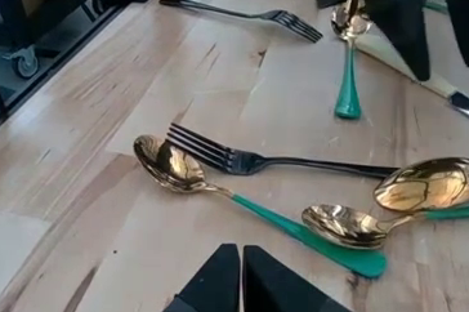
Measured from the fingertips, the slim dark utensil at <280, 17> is 40.0 centimetres away.
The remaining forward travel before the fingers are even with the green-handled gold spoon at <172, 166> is 16.7 centimetres.
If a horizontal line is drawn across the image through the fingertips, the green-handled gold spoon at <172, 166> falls above it.
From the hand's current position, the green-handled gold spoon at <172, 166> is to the left.
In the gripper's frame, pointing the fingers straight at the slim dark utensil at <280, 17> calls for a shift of 7.0 centimetres to the right and 7.3 centimetres up.
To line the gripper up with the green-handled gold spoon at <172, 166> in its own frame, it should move 3.2 centimetres to the left and 2.6 centimetres down.
